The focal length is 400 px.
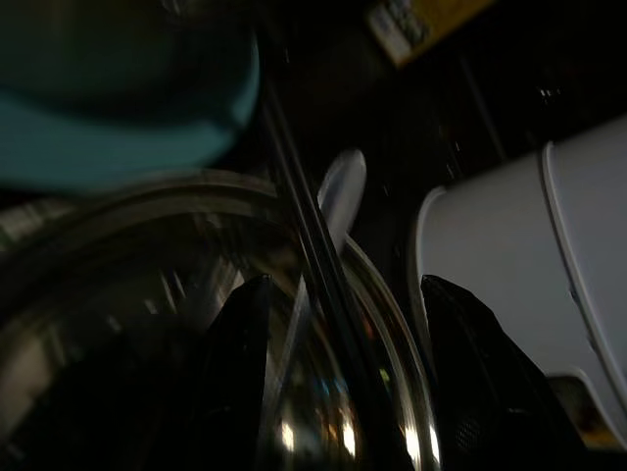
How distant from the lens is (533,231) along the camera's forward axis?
248 mm

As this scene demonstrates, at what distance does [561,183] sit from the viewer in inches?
9.82

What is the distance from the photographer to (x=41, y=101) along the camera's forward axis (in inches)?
5.10

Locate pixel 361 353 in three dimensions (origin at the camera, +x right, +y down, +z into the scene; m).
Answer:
(0.012, 0.031, 0.101)

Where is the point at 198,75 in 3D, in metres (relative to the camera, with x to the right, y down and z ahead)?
(-0.052, -0.070, 0.178)

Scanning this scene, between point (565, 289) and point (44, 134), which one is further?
point (565, 289)

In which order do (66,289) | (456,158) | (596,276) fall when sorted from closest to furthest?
1. (66,289)
2. (596,276)
3. (456,158)

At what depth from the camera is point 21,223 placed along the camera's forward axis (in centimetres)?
10.3

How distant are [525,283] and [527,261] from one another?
1.3 cm

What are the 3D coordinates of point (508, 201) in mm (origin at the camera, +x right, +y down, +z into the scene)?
(135, -20, 273)

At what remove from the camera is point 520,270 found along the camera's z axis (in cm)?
24.4

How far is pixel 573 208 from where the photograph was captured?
0.235 metres

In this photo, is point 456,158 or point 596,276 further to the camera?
point 456,158

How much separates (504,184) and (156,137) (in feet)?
0.799

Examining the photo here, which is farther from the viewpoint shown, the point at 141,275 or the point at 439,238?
the point at 439,238

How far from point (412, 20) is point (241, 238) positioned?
12.51 inches

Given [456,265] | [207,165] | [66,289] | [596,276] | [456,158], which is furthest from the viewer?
[456,158]

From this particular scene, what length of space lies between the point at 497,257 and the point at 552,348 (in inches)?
2.40

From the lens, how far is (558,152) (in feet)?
0.901

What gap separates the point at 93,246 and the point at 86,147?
0.036 metres

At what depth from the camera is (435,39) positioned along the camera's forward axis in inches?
14.85

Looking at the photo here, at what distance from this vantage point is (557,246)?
23.5cm

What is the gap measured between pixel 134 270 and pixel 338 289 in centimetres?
7.1
